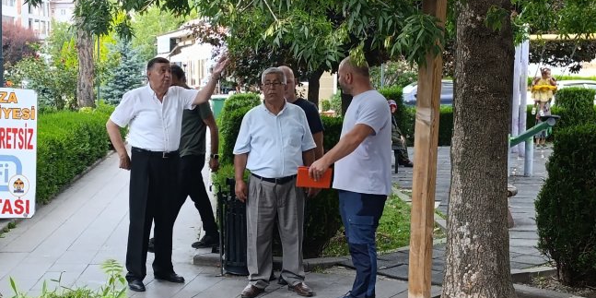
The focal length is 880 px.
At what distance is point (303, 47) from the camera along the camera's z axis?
5.27 m

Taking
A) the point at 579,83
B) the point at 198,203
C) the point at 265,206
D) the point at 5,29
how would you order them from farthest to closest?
the point at 5,29 > the point at 579,83 > the point at 198,203 > the point at 265,206

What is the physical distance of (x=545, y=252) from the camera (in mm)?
7652

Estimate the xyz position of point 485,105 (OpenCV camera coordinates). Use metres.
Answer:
(1.23, -0.28, 5.96)

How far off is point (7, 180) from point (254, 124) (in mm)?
2198

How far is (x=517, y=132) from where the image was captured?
16844 millimetres

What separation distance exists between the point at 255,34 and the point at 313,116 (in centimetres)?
93

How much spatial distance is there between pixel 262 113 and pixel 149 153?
42.0 inches

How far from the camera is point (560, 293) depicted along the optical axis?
6.86 meters

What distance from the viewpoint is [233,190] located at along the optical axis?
8067mm

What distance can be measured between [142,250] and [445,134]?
691 inches

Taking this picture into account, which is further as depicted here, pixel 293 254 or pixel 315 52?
pixel 293 254

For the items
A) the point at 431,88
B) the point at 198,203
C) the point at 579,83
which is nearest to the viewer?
the point at 431,88

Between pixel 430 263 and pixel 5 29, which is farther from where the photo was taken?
pixel 5 29

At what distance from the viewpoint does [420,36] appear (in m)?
4.49

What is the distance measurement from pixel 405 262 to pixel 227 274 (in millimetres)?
1792

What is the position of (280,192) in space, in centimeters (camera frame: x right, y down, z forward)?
(-14, 35, 709)

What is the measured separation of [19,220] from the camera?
1123 centimetres

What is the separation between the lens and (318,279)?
306 inches

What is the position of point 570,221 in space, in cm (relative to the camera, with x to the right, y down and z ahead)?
(213, 58, 716)

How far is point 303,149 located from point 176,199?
4.14 ft

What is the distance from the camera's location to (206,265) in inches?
330

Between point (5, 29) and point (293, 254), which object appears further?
point (5, 29)
